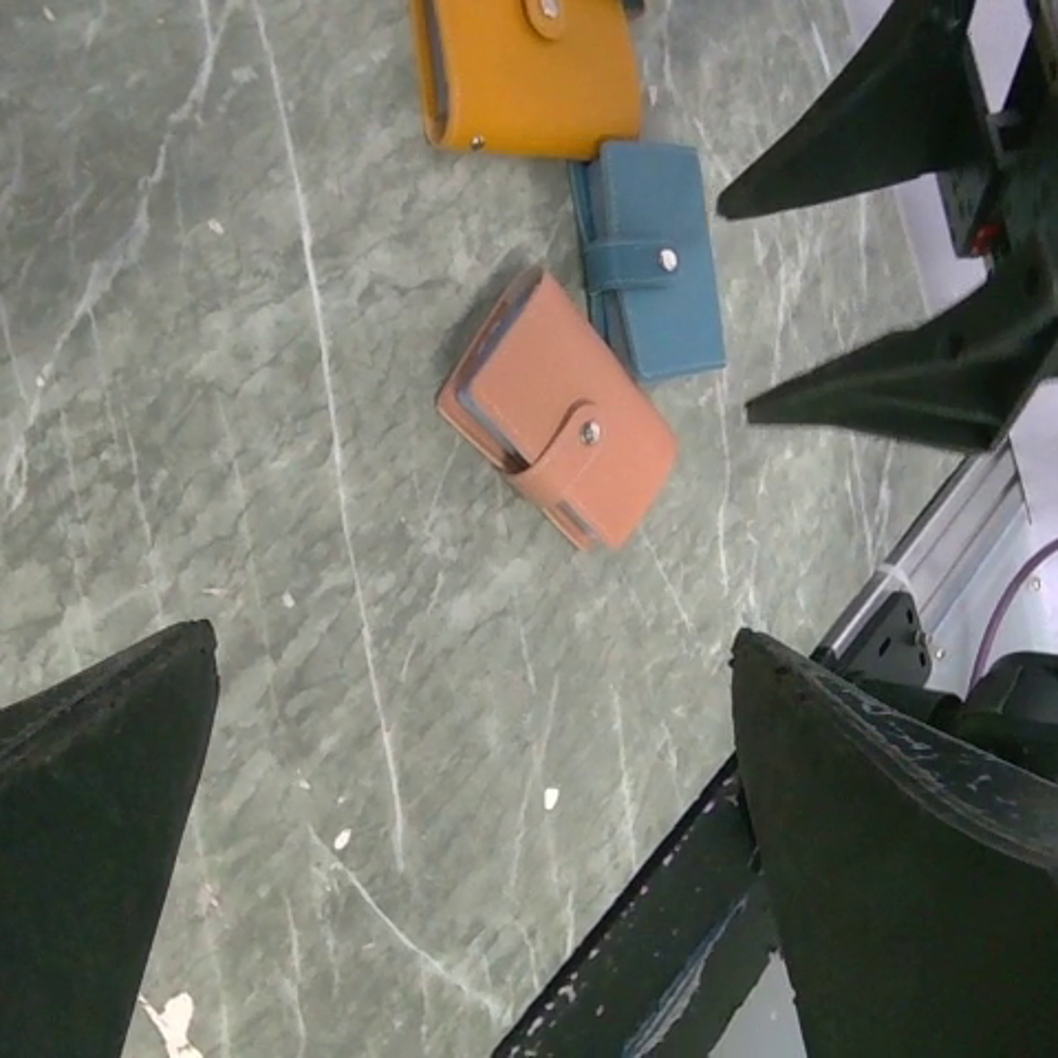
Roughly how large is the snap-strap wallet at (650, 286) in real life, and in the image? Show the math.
Physical size ≈ 10.4 cm
Edges: (631, 141), (663, 379)
Size in pixels = √((663 - 631)² + (379 - 141)²) = 240 px
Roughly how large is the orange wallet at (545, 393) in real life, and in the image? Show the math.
Physical size ≈ 10.8 cm
Edges: (481, 329), (653, 501)
Size in pixels = √((653 - 481)² + (501 - 329)²) = 243 px
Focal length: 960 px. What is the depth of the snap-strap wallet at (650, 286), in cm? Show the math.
Depth = focal length × physical size / size in pixels = 960 × 10.4 / 240 = 41.6 cm
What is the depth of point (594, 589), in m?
0.443
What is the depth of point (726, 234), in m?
0.496
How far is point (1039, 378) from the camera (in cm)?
26.7
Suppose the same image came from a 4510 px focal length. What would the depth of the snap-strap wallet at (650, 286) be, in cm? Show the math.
Depth = focal length × physical size / size in pixels = 4510 × 10.4 / 240 = 195.4 cm
